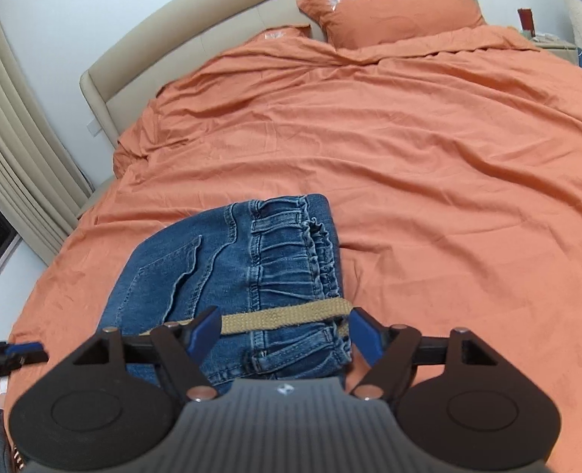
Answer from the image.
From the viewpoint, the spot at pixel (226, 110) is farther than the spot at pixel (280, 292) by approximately 591 millimeters.
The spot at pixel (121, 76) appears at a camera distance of 1072 millimeters.
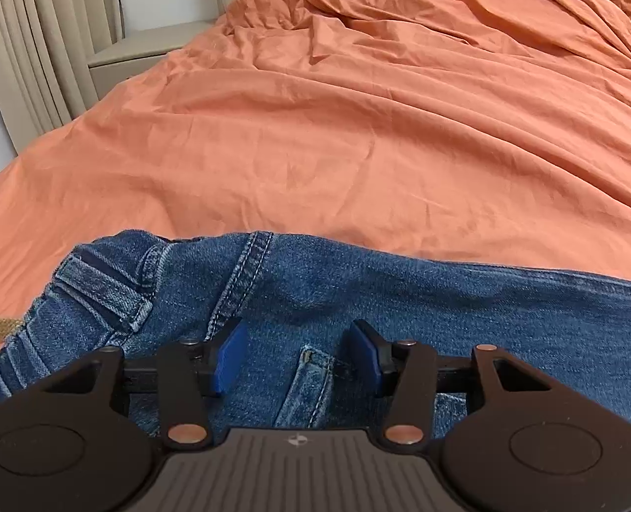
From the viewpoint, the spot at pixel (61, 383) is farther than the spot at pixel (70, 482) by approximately 30 millimeters.
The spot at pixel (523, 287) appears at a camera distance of 161 millimeters.
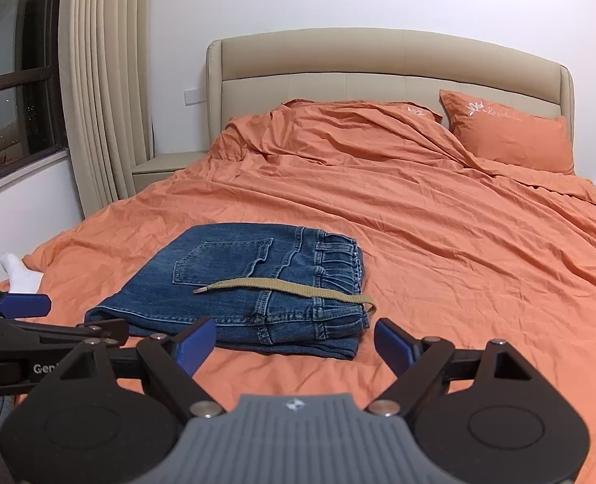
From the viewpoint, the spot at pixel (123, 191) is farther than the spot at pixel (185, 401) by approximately 1348 millimeters.
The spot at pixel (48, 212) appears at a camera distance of 1094 millimeters.
